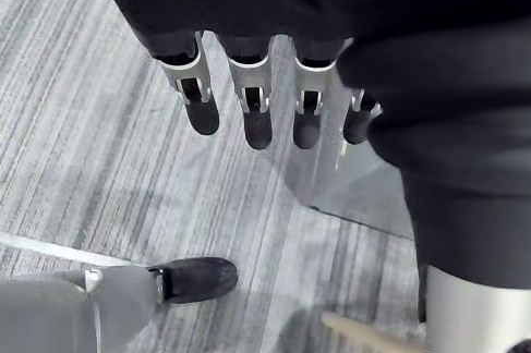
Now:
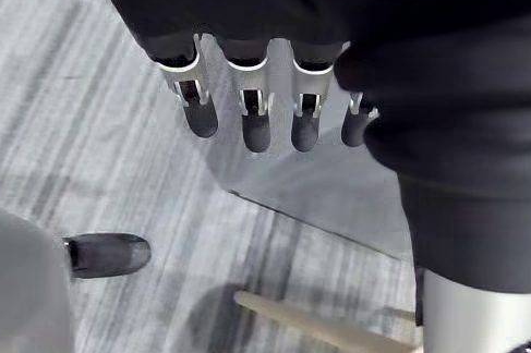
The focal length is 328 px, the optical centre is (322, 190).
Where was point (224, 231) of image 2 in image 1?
[305, 249]
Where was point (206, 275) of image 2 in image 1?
[292, 296]
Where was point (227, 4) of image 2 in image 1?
on the gripper
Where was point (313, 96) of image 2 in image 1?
on the gripper
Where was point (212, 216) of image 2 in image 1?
[292, 233]
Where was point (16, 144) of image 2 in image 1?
[112, 178]
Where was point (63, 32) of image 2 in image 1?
[144, 67]
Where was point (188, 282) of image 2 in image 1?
[274, 304]
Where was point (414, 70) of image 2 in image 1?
on the gripper
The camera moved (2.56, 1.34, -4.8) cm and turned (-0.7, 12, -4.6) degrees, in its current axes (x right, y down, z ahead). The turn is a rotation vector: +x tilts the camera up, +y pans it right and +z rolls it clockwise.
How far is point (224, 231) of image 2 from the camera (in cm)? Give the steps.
Match in image 1: (305, 249)
Lens distortion: small
Without the rotation = (305, 249) rotated by (0.7, -12, 4.6) degrees = (230, 242)
Shift in y = 242 - 231 = 11 px
Pixels from centre = 242 - 190 = 52 px
Depth = (focal length × move down - pixels from centre × move ahead) / shift = (328 × 1.34 - 52 × (-4.8)) / 11 = (439.52 - (-249.6)) / 11 = 689.12 / 11 = 62.6 cm
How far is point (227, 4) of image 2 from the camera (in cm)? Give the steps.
Match in image 1: it moves with the camera, so can't triangulate
Estimated depth ≈ 7.1 cm
